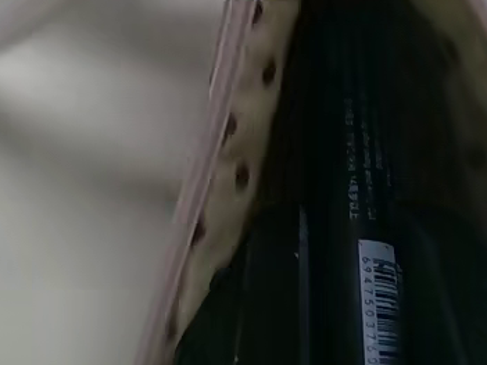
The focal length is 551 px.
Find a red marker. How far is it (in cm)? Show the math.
Position in the image: (365, 263)
Opposite edges: (307, 256), (400, 252)
Size in the image = sqrt((400 - 307)^2 + (256 - 252)^2) = 93 px
Physical size ≈ 1.3 cm
Distance = focal length * physical size / size in the image = 551 * 1.3 / 93 = 7.7 cm
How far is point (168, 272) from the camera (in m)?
0.076
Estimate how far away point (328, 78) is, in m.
0.098
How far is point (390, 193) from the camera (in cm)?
8.7
